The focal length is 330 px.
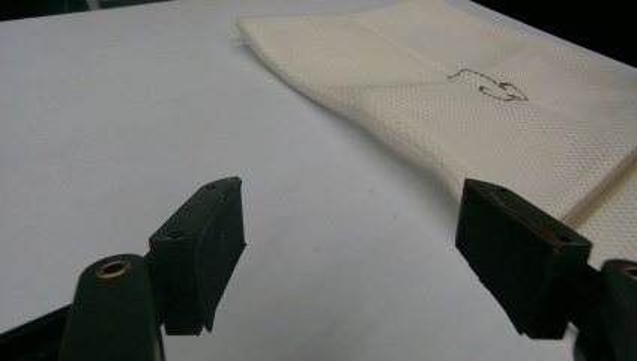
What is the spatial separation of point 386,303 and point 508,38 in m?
0.378

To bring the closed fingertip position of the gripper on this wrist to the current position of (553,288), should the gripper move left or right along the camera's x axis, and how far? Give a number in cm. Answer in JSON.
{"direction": "right", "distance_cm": 4.0}

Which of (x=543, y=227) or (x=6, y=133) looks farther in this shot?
(x=6, y=133)

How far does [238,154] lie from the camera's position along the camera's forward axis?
8.19 inches

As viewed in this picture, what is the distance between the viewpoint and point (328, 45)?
30.8 centimetres

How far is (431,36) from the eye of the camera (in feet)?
1.201

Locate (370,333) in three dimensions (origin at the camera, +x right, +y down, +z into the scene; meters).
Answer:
(0.023, 0.068, 0.144)

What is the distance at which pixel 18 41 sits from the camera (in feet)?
0.867

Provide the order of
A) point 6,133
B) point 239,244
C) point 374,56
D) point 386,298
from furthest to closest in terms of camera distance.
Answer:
point 374,56, point 6,133, point 386,298, point 239,244

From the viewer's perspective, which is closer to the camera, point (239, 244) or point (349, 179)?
point (239, 244)

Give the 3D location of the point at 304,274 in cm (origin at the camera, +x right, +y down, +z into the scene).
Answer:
(-0.7, 4.6, 15.9)

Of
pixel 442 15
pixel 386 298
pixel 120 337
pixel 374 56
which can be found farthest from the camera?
pixel 442 15

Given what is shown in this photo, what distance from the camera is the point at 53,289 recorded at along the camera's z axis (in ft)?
0.464

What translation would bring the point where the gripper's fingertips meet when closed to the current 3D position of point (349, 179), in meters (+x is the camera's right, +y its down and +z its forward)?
(0.010, -0.008, 0.091)

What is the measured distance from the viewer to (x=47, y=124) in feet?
0.677

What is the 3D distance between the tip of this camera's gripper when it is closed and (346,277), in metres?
0.062

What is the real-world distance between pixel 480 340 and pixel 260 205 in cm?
12.7

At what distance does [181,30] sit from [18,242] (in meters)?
0.230

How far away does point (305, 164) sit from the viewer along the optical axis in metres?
0.209

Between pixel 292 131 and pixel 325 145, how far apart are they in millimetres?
25

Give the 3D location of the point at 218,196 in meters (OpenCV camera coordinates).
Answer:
(-0.026, 0.004, 0.085)

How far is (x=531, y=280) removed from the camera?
0.237ft

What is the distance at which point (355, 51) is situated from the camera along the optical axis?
0.311 m

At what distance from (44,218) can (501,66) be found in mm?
396

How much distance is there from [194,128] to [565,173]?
25.9cm

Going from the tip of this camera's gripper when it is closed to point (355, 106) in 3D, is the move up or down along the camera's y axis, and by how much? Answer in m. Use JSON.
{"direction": "up", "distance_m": 0.062}
